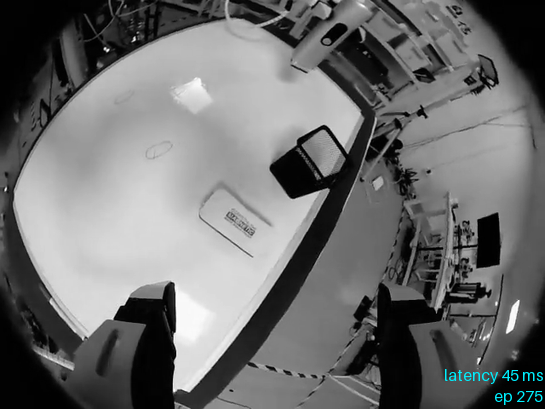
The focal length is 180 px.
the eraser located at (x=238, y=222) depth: 24 centimetres.
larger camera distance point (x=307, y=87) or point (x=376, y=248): Point (x=376, y=248).
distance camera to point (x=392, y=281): 173 centimetres.
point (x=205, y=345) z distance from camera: 20 centimetres.
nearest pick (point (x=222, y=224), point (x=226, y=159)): Point (x=222, y=224).
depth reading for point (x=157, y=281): 20 centimetres.
